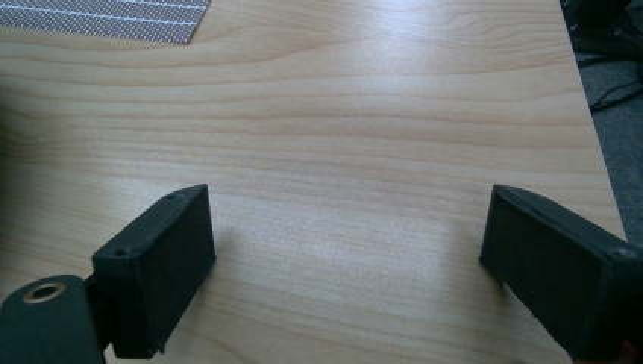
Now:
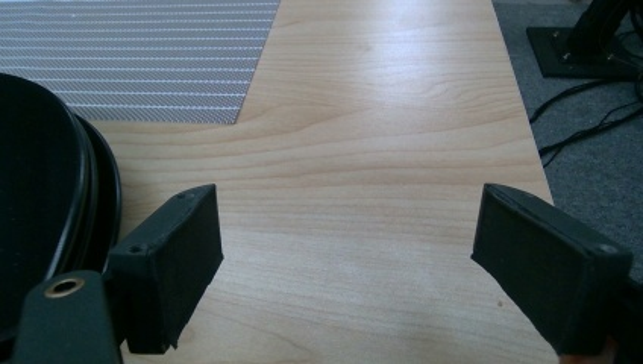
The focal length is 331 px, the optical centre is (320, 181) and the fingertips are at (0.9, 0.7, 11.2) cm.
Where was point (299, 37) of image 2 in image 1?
out of view
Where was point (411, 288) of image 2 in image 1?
[412, 285]
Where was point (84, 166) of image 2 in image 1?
out of view
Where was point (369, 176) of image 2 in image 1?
[364, 126]
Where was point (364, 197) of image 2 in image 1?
[356, 154]
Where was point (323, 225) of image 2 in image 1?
[297, 188]
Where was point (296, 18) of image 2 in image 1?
out of view
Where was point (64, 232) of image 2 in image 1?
out of view
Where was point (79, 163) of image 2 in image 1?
out of view
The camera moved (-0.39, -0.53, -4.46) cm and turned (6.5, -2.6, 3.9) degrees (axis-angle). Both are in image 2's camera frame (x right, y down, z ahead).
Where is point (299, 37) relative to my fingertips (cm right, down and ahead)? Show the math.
Match in image 1: out of view, so can't triangulate
Depth ≈ 24.6 cm
Right of the camera = (x - centre x) · depth / focal length = (299 - 320) · 24.6 / 331 = -1.6 cm
Down from the camera = (y - centre y) · depth / focal length = (37 - 181) · 24.6 / 331 = -10.7 cm
From the fingertips = (right, down, depth) - fingertips = (-1.6, -10.7, 24.6) - (0.9, 0.7, 11.2) = (-2.5, -11.4, 13.4) cm
Would the fingertips close on that exact spot? no
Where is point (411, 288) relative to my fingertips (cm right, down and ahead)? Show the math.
Match in image 1: (412, 285)
Lens distortion: small
Corrected for the turn = (412, 285) rotated by (-6.5, 2.6, -3.9) degrees = (441, 322)
Disparity in y = 322 - 288 = 34 px
Pixels from centre = 322 - 181 = 141 px
Depth = (focal length · move down - pixels from centre · move ahead) / disparity = (331 · (-0.53) - 141 · (-4.46)) / 34 = (-175.43 - (-628.86)) / 34 = 453.43 / 34 = 13.3 cm
Right of the camera = (x - centre x) · depth / focal length = (411 - 320) · 13.3 / 331 = 3.7 cm
Down from the camera = (y - centre y) · depth / focal length = (288 - 181) · 13.3 / 331 = 4.3 cm
From the fingertips = (right, down, depth) - fingertips = (3.7, 4.3, 13.3) - (0.9, 0.7, 11.2) = (2.8, 3.6, 2.1) cm
Would the fingertips close on that exact spot? no
